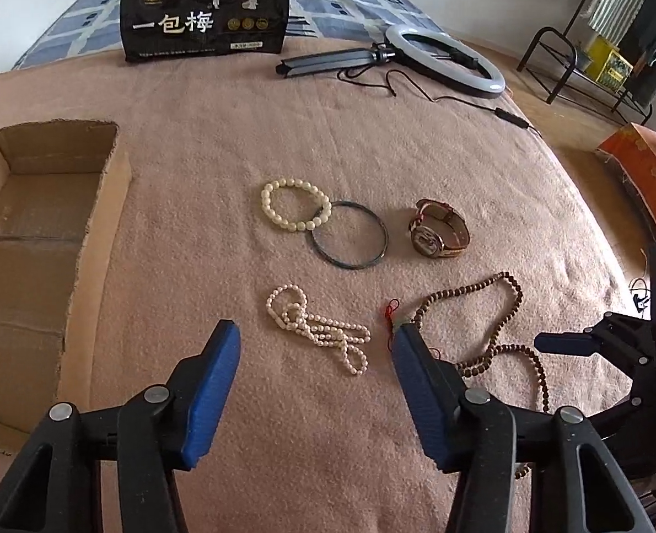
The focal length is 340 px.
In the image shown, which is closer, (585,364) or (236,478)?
(236,478)

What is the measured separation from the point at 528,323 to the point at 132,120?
0.47 metres

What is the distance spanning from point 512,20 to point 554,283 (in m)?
2.05

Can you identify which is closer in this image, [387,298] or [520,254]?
[387,298]

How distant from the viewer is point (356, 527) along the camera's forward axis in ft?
0.61

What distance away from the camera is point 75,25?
1.434 feet

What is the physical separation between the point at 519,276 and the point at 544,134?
4.304ft

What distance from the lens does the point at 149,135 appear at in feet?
1.00

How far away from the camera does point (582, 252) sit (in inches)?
14.71

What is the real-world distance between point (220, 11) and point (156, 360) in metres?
0.43

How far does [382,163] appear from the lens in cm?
35.2

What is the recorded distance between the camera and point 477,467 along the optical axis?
0.06 m

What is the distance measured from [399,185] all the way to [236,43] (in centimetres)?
30.5

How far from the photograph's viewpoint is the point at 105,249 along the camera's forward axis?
218 millimetres

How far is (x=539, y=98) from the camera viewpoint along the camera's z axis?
1431 millimetres

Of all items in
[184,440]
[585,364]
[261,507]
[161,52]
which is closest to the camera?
[184,440]

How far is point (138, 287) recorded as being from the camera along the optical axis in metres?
0.23

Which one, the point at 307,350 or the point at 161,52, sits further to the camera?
the point at 161,52

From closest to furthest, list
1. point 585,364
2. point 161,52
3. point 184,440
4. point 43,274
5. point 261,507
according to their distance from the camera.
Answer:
1. point 184,440
2. point 261,507
3. point 43,274
4. point 585,364
5. point 161,52

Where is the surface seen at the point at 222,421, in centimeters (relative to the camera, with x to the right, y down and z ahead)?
(-6.9, 10.5, 20.5)

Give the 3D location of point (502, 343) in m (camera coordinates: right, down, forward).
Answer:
(0.162, 0.073, 0.281)

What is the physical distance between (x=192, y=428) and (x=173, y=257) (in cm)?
20.7

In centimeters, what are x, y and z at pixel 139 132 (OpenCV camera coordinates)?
(-20.1, -14.1, 30.3)
